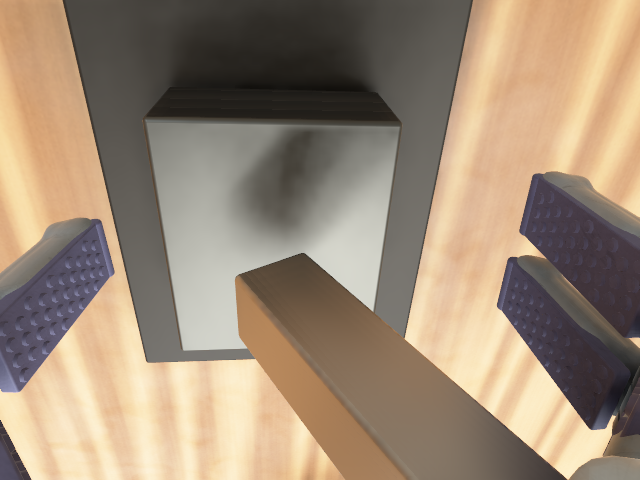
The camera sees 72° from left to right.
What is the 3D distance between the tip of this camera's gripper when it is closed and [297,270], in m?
0.018

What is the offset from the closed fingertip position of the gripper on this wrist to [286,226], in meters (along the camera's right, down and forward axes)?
(-0.011, -0.006, 0.042)

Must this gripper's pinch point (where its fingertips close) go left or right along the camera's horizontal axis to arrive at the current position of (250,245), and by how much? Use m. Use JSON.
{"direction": "left", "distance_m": 0.026}

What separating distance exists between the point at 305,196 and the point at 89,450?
0.328 metres

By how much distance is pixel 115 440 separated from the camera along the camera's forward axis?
356mm

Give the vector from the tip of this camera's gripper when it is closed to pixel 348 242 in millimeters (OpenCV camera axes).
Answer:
(14, 0, 48)

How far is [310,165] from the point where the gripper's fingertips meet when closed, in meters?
0.041

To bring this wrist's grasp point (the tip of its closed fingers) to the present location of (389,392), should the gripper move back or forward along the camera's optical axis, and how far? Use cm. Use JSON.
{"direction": "back", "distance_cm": 2.6}

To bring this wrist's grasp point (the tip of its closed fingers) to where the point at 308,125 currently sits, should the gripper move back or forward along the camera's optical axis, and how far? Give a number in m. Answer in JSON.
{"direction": "forward", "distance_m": 0.021}

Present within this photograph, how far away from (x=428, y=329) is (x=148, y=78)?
0.802 feet

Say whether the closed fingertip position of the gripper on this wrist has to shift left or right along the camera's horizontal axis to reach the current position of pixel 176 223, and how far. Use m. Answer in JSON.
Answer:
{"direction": "left", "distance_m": 0.053}

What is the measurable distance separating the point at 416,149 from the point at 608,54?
118 millimetres

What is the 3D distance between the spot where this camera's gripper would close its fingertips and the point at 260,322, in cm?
2.9

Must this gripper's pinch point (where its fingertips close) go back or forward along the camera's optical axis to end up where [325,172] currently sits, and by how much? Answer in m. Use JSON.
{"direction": "forward", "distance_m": 0.031}

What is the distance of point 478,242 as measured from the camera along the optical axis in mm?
284

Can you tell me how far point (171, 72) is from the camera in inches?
7.11

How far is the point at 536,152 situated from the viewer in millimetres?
253

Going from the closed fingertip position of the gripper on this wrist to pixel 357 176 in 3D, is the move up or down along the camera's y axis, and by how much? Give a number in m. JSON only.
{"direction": "up", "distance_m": 0.025}

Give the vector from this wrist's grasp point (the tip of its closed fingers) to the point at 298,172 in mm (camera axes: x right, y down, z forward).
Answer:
(-6, -26, 30)

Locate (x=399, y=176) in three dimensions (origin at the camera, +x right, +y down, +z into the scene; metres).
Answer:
(0.039, -0.031, 0.215)
